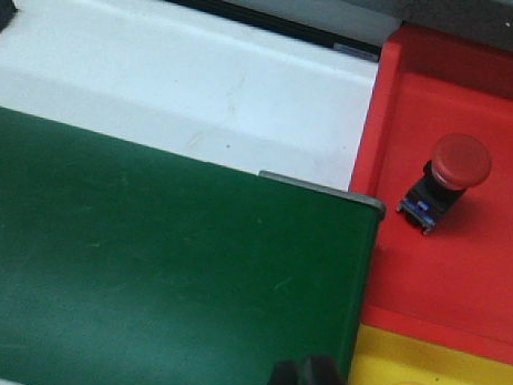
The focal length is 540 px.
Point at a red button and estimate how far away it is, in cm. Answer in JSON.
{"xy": [460, 155], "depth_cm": 33.8}
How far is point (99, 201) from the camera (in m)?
0.30
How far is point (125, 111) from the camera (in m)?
0.41
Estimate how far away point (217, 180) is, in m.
0.32
